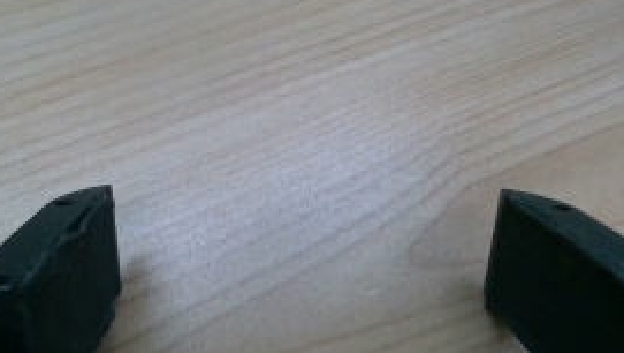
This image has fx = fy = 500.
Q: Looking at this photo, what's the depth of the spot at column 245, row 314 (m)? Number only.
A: 0.099
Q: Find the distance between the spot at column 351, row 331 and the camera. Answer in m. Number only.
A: 0.100
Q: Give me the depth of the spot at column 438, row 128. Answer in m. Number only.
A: 0.128
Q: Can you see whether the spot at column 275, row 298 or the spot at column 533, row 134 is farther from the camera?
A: spot at column 533, row 134
